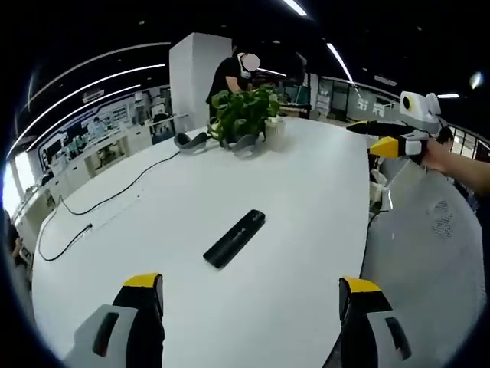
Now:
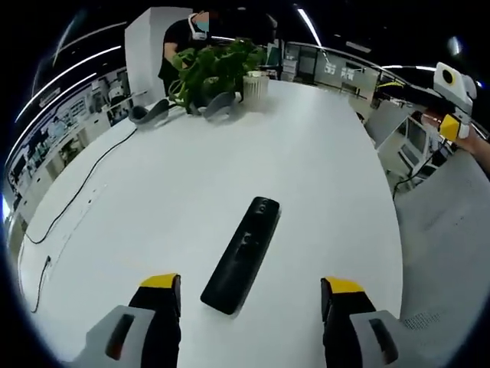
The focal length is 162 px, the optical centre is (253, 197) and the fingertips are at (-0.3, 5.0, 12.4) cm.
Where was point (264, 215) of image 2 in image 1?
[254, 220]
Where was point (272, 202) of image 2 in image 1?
[261, 214]
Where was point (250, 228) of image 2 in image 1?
[246, 226]
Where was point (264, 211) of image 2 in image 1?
[255, 219]
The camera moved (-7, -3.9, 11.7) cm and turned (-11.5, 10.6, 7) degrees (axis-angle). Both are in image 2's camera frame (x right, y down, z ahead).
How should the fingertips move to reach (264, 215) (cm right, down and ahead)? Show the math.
In image 1: (254, 220)
Lens distortion: small
Corrected for the turn = (254, 220) rotated by (11.5, -10.6, -7) degrees = (225, 189)
Shift in x = 225 - 264 = -39 px
Pixels from centre = 225 - 253 = -28 px
Depth = (focal length * move right - pixels from centre * move ahead) / shift = (162 * (-7) - (-28) * 11.7) / (-39) = (-1134 - (-327.6)) / (-39) = -806.4 / (-39) = 20.7 cm
Right of the camera = (x - centre x) * depth / focal length = (264 - 253) * 20.7 / 162 = 1.4 cm
Down from the camera = (y - centre y) * depth / focal length = (215 - 197) * 20.7 / 162 = 2.3 cm
Offset = (right, down, depth) - fingertips = (1.4, 2.3, 20.7) - (-0.3, 5.0, 12.4) = (1.7, -2.7, 8.3) cm
Between the fingers? no
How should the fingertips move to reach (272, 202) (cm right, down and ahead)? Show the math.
In image 1: (261, 214)
Lens distortion: small
Corrected for the turn = (261, 214) rotated by (11.5, -10.6, -7) degrees = (231, 182)
Shift in x = 231 - 272 = -41 px
Pixels from centre = 231 - 253 = -22 px
Depth = (focal length * move right - pixels from centre * move ahead) / shift = (162 * (-7) - (-22) * 11.7) / (-41) = (-1134 - (-257.4)) / (-41) = -876.6 / (-41) = 21.4 cm
Right of the camera = (x - centre x) * depth / focal length = (272 - 253) * 21.4 / 162 = 2.5 cm
Down from the camera = (y - centre y) * depth / focal length = (202 - 197) * 21.4 / 162 = 0.7 cm
Offset = (right, down, depth) - fingertips = (2.5, 0.7, 21.4) - (-0.3, 5.0, 12.4) = (2.8, -4.3, 9.0) cm
Between the fingers? no
